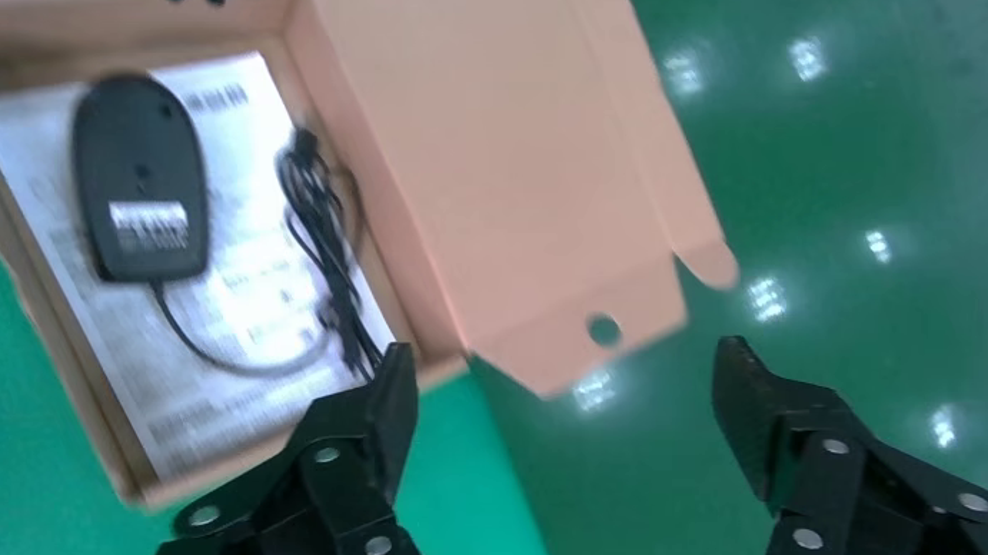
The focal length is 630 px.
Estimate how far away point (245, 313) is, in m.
0.352
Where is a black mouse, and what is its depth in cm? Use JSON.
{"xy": [137, 158], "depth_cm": 32.7}
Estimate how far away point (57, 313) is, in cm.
30.6
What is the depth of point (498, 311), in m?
0.380
